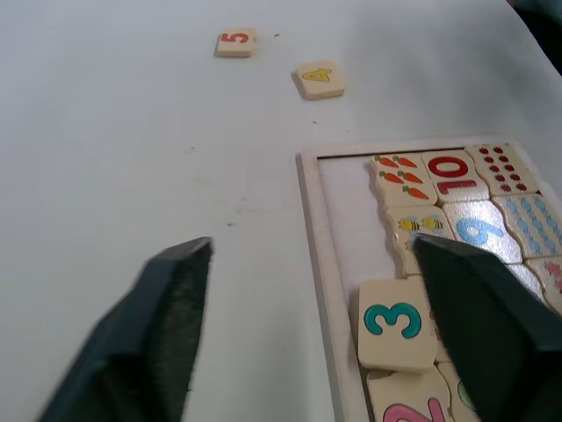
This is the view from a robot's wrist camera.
Seen from the camera, the point at column 318, row 229 lies at a depth of 17.1 cm.
Measured from the camera, the point at column 423, row 125 is 21.8 cm away.
The distance of the point at column 289, row 278 from the point at column 318, row 229 is about 2.9 cm.
In this image, the depth of the point at column 289, row 278 is roughly 15.8 cm.
